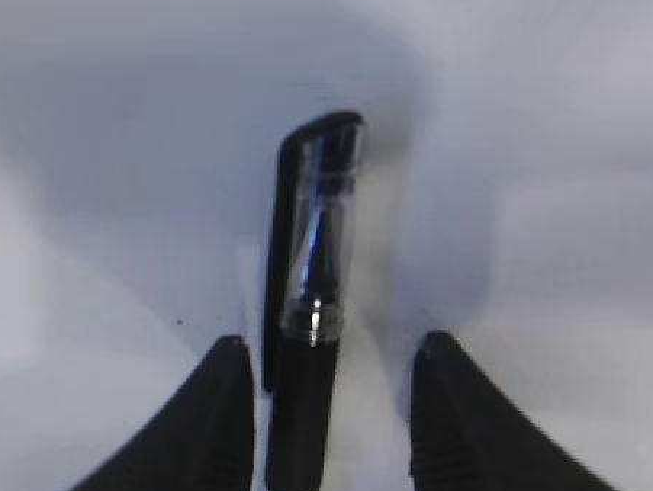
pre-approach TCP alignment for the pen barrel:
0.4 centimetres left and 0.2 centimetres down
